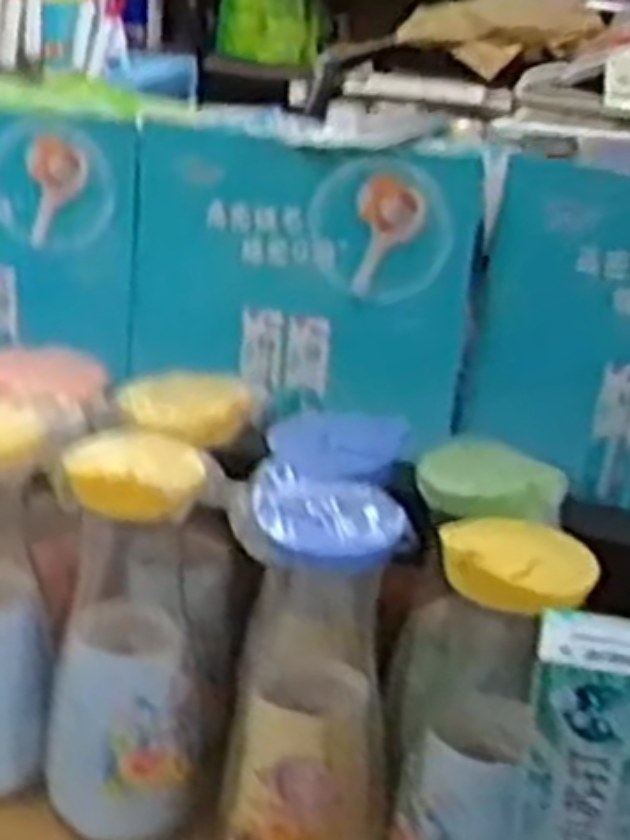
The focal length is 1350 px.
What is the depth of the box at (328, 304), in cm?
88.3
